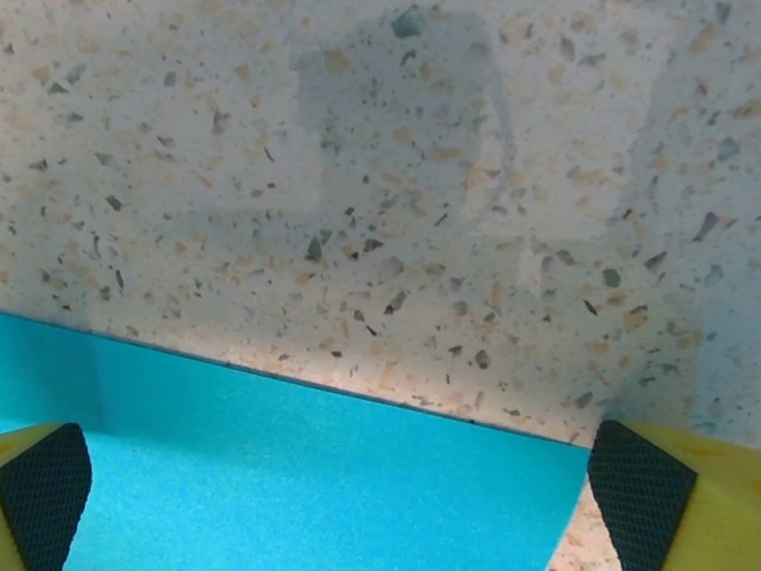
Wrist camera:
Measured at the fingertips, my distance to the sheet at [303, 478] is 1.3 cm.
